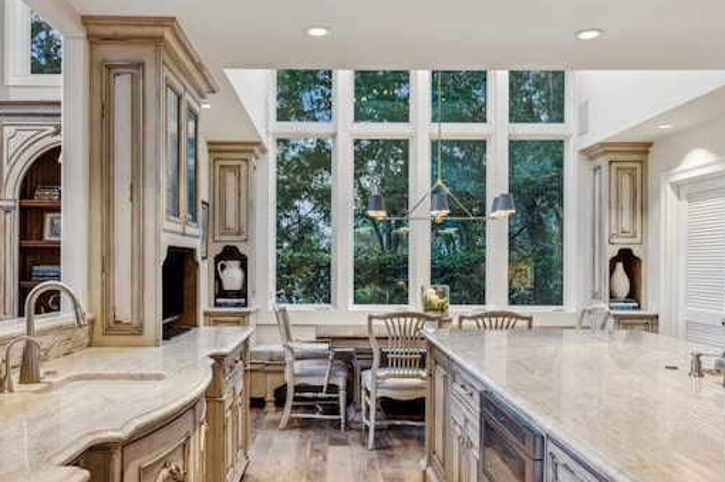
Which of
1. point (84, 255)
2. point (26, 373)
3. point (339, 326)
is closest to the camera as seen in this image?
point (26, 373)

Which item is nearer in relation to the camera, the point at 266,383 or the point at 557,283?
the point at 266,383

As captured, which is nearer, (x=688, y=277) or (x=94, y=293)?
(x=94, y=293)

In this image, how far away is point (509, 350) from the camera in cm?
266

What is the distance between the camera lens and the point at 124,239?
2.74 m

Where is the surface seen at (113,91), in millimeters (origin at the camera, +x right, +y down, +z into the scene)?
(-1230, -734, 2772)

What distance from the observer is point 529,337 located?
3103 millimetres

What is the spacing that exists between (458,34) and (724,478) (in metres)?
2.51

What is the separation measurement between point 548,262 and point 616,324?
1025 millimetres

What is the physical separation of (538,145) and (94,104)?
195 inches

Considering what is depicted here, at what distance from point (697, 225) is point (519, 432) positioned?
444cm

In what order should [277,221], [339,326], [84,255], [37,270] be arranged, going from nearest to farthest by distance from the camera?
1. [84,255]
2. [37,270]
3. [339,326]
4. [277,221]

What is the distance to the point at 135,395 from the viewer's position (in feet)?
5.79

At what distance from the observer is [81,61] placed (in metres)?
2.72

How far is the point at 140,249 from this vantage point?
273 centimetres

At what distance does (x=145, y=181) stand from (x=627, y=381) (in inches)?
88.8

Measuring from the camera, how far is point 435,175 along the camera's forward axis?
632cm

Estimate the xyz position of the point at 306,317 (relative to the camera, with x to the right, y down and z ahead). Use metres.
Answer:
(-0.60, 0.82, 6.02)

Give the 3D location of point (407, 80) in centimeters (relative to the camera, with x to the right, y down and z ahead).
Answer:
(48, -176, 634)

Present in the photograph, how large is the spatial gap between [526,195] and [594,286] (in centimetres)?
122

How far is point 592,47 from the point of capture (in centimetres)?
329

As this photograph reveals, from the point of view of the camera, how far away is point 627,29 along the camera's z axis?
3.02 metres
